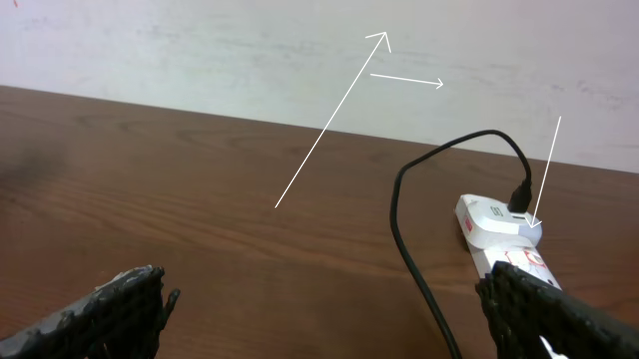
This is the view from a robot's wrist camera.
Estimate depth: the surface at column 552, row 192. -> Estimated at 48.3 cm.
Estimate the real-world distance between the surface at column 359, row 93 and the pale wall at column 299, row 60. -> ~12.0 cm
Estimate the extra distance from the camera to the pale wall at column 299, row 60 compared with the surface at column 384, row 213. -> The pale wall at column 299, row 60 sits 15.0 cm further back.
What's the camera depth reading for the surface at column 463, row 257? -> Looks like 34.9 cm.
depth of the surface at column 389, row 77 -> It's roughly 54.6 cm from the lens.
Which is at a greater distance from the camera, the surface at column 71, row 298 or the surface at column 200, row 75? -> The surface at column 200, row 75 is further away.
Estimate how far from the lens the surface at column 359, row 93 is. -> Maybe 56.8 cm.
